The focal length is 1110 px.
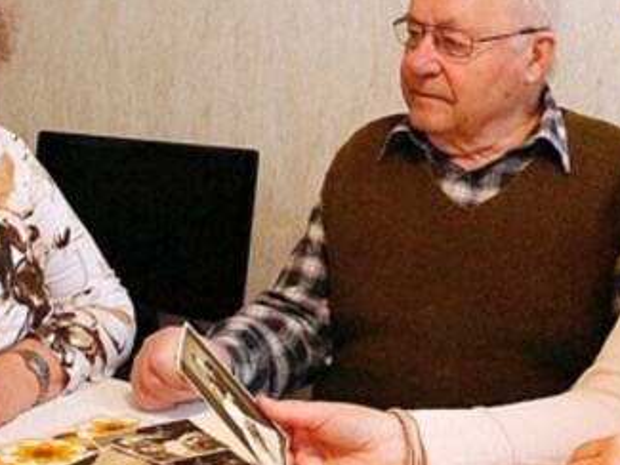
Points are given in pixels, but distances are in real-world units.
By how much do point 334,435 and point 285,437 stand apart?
6cm

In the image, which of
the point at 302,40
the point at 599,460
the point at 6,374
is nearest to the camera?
the point at 599,460

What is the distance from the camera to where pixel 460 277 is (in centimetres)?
174

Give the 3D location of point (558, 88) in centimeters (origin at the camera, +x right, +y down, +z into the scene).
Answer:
(46, -27, 205)

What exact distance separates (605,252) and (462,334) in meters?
0.25

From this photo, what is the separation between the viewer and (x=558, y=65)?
2.05 metres

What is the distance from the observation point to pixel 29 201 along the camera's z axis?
159 centimetres

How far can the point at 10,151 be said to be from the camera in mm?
1604

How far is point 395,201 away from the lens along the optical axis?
180 centimetres

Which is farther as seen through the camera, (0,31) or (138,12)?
(138,12)

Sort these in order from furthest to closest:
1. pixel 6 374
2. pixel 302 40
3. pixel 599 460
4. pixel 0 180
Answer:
pixel 302 40
pixel 0 180
pixel 6 374
pixel 599 460

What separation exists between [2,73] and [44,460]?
1.99 meters

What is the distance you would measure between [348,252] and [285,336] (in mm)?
173

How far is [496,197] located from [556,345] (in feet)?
0.81

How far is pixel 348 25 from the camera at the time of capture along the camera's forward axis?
2.31 metres

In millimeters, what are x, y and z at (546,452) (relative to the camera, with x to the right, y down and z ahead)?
(245, 228, 1145)

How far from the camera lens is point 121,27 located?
271 cm

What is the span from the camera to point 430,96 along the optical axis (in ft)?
5.80

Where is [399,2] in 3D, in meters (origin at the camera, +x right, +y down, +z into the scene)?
(0.18, -0.46, 2.23)

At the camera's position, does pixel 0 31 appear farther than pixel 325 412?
Yes

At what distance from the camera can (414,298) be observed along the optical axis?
1757mm

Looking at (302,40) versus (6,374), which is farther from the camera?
(302,40)

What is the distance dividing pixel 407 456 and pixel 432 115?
794 millimetres
